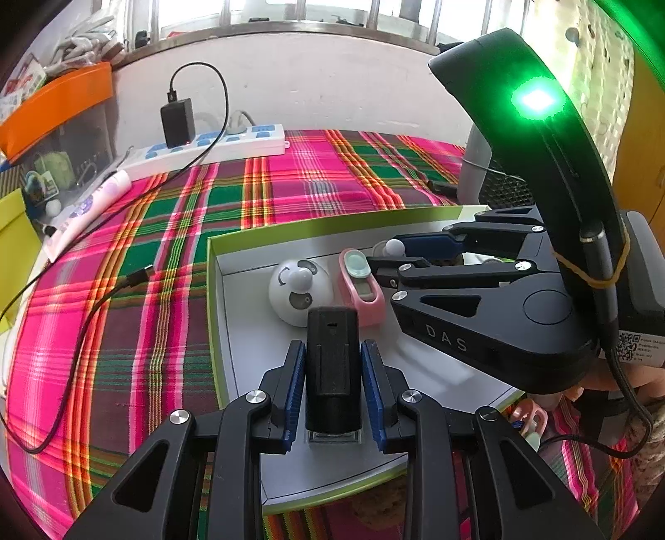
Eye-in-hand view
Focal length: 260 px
Farther one, the spot at <249, 370> or the spot at <332, 125>? Reply in plain English. The spot at <332, 125> is further.
How far away from the viewer does the spot at <262, 316> sit? Reply in plain English. Somewhere near 14.9 centimeters.
Give me the depth of the spot at <509, 229>. Reply in plain English. Depth: 11.5 centimeters.
From this vantage point, how far off is the spot at <288, 358>? Reply in plain English. Roughly 10.1 centimeters from the viewpoint.
